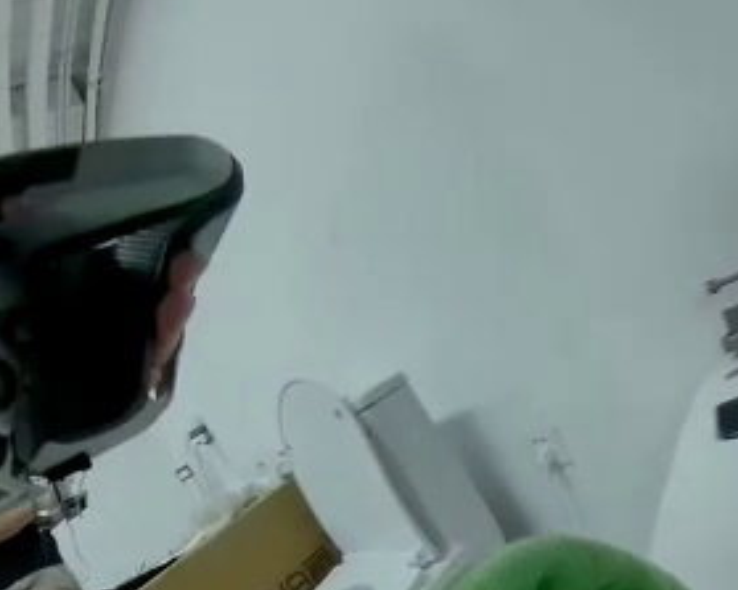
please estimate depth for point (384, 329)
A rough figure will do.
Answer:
89 cm
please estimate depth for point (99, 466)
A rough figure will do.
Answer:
322 cm
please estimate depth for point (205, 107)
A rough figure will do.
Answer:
123 cm
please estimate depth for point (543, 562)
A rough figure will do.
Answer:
7 cm
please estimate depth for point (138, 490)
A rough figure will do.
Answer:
323 cm
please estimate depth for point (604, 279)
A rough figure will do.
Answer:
53 cm
